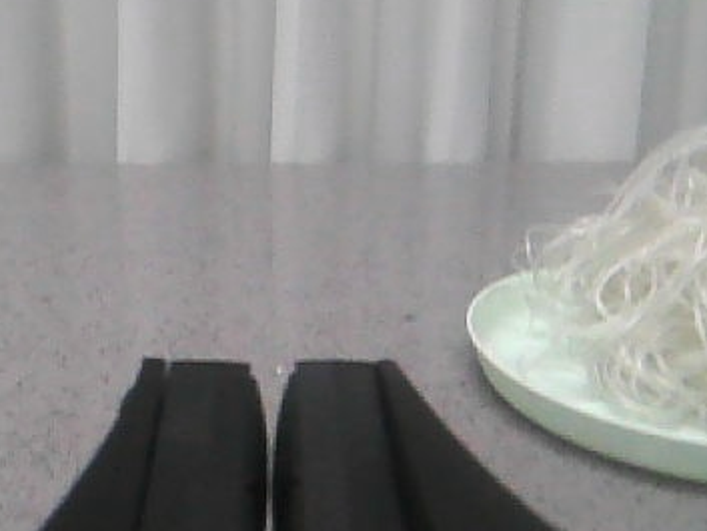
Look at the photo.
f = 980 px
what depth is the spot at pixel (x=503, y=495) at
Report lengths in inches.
about 3.4 inches

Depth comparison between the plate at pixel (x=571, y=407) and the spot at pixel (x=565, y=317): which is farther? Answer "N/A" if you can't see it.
the spot at pixel (x=565, y=317)

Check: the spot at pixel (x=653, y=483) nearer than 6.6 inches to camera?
no

